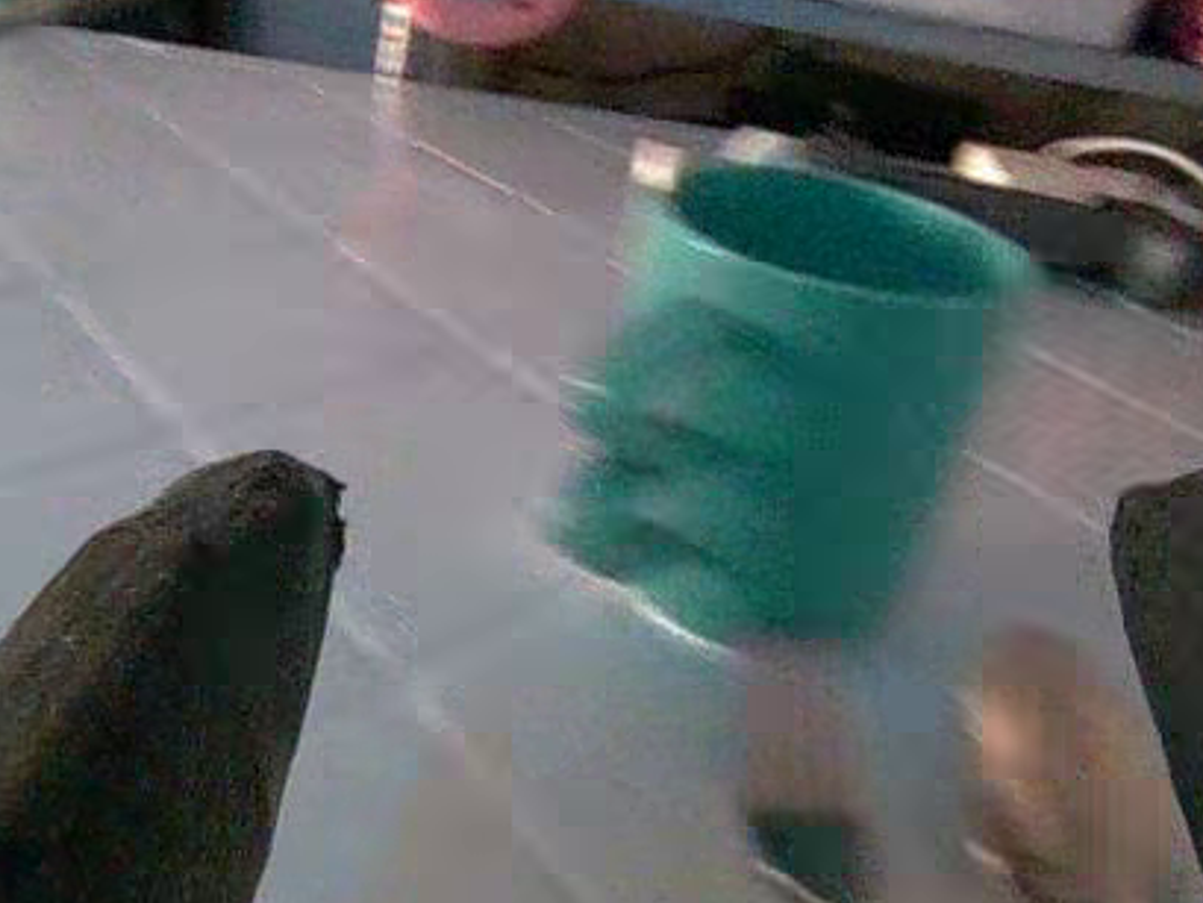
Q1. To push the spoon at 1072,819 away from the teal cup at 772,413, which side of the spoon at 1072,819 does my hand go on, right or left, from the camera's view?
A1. Left

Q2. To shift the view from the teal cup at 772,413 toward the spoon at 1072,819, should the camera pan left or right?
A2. Right

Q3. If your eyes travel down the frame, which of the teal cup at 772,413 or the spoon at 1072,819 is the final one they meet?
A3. The spoon

